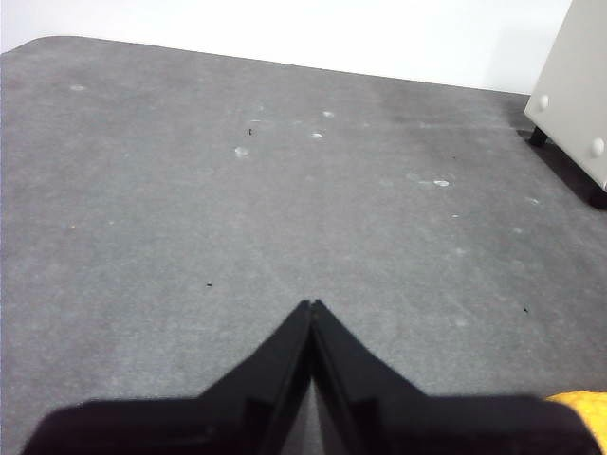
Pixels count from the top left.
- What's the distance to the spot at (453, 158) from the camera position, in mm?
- 490 mm
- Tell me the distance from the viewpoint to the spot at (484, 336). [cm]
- 28 cm
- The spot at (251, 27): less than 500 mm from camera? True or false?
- false
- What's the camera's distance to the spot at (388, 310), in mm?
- 285 mm
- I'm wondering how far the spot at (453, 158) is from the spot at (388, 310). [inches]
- 11 in
